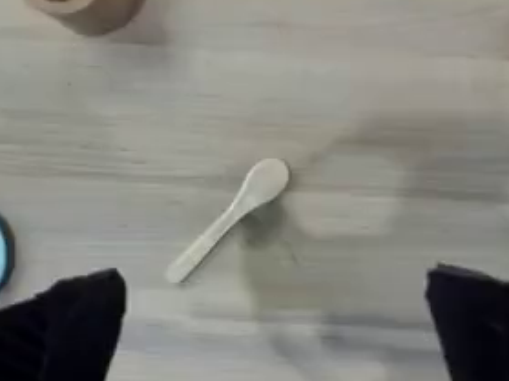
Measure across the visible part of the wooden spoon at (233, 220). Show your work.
Actual size ≈ 10.7 cm
Edges: (180, 284), (283, 161)
Apparent size = √((283 - 180)² + (284 - 161)²) = 160 px
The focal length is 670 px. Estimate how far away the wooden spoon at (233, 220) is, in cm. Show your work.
Depth = focal length · actual size / apparent size = 670 · 10.7 / 160 = 44.8 cm
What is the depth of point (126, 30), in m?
0.440
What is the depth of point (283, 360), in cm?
45.2
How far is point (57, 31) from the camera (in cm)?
44.2
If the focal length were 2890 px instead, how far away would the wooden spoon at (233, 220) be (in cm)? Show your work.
Depth = focal length · actual size / apparent size = 2890 · 10.7 / 160 = 193.3 cm
